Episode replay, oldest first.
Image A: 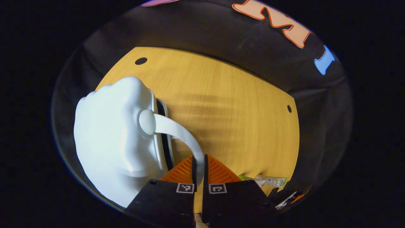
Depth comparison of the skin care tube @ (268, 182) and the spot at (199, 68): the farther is the spot at (199, 68).
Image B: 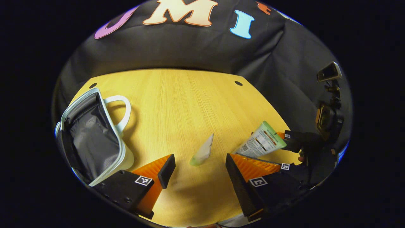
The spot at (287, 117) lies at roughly 64.1 cm from the camera.
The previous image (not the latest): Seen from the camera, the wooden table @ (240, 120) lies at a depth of 33.1 cm.
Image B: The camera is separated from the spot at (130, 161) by 13.9 cm.
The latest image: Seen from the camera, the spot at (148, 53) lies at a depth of 36.7 cm.
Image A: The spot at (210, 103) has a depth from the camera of 32.1 cm.
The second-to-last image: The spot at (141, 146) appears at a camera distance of 8.3 cm.
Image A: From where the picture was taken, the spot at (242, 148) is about 30.1 cm away.
